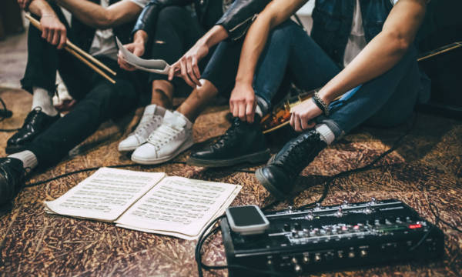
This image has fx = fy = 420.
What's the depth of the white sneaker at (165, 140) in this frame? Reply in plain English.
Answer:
53.0 inches or so.
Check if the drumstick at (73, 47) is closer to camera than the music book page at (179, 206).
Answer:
Nope.
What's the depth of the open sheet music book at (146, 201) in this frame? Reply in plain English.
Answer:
Depth: 44.3 inches.
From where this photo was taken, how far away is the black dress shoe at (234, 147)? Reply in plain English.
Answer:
I'd estimate 48.8 inches.
